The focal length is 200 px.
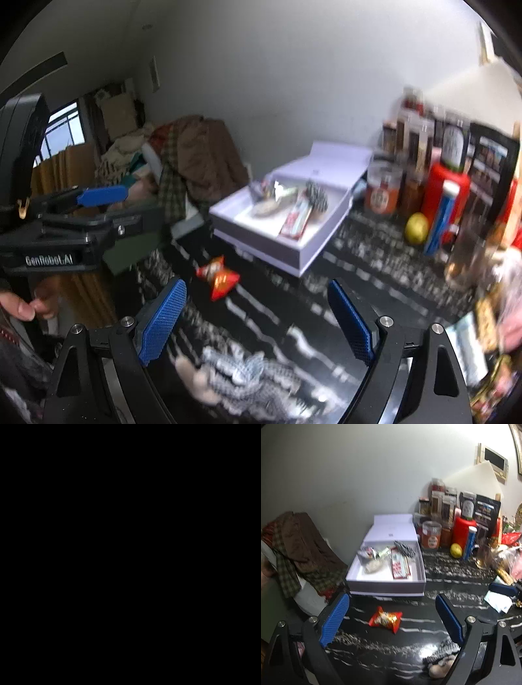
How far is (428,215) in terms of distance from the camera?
0.297 meters

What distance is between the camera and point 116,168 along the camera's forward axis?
5.268 ft

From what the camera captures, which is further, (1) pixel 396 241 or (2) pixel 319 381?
(1) pixel 396 241

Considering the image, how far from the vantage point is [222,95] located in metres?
0.935

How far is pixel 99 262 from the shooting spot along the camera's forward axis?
7.6 cm

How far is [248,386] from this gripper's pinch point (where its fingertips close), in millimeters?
162

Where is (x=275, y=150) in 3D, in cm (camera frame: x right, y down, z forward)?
(8.5, -33.1, 87.5)

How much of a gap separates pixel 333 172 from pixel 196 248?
389 mm

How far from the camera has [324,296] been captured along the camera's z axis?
0.274 meters

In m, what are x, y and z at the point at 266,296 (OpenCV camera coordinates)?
(0.013, 0.111, 0.291)

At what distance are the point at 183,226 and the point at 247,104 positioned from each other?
65.8 centimetres

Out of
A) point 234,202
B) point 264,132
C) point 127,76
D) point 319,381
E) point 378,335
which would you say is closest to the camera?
point 378,335

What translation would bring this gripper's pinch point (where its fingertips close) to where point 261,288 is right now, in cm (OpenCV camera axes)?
(0.5, 6.7, 17.5)

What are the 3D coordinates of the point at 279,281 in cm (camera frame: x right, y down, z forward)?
(3.6, 9.4, 31.1)

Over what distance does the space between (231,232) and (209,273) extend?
0.363ft

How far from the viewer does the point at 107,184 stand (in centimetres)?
159.4

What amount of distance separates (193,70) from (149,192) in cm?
85.7

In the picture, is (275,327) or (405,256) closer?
(275,327)

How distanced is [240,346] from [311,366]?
3.76 inches

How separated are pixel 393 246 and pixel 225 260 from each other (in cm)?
32.7

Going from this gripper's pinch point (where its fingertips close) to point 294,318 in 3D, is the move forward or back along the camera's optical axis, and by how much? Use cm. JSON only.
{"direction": "forward", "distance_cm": 12.3}

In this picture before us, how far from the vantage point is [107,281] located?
977mm

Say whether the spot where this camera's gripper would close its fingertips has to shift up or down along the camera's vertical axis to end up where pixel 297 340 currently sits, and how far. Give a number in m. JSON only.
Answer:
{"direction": "down", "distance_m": 0.115}

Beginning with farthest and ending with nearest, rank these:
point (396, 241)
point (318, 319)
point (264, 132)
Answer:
point (264, 132) > point (396, 241) > point (318, 319)

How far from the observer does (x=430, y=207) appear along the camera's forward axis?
290mm

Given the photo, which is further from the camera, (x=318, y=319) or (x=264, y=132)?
(x=264, y=132)

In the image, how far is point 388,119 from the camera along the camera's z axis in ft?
1.461
